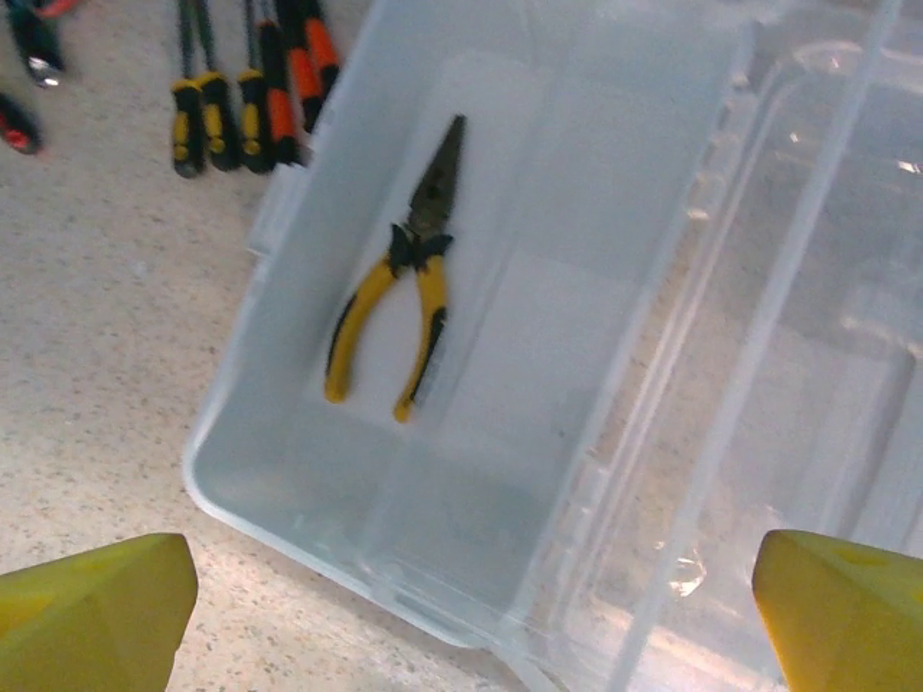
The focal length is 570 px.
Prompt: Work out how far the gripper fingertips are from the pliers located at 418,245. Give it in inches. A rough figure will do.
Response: 8 inches

